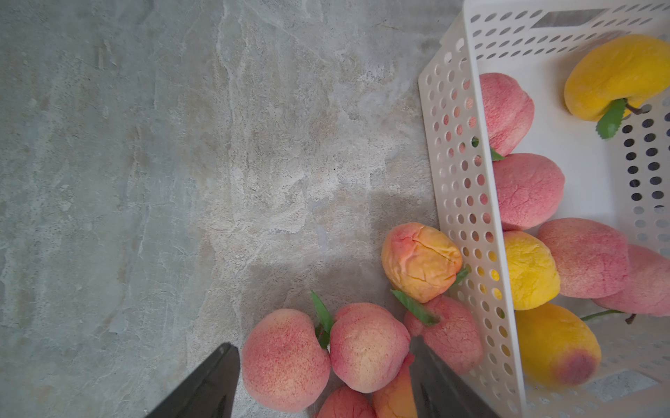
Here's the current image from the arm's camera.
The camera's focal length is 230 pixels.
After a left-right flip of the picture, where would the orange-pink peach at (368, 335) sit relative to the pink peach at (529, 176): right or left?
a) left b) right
b
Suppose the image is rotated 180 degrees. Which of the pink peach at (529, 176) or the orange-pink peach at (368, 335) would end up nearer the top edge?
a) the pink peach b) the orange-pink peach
b
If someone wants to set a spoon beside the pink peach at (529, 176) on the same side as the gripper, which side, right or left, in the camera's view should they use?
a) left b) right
a
